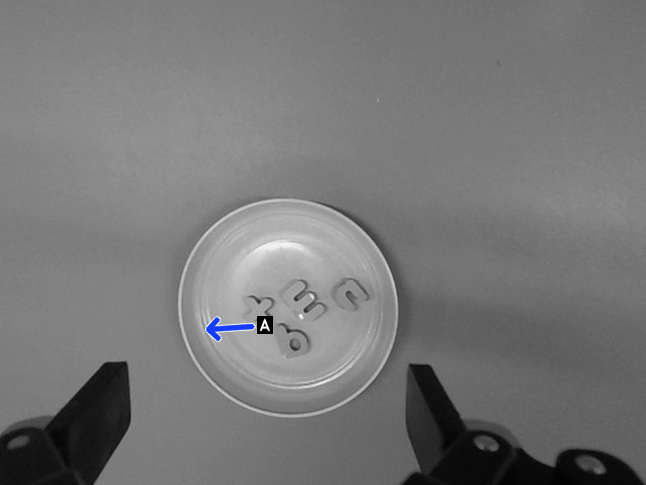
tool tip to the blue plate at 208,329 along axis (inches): 11
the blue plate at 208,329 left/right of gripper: left
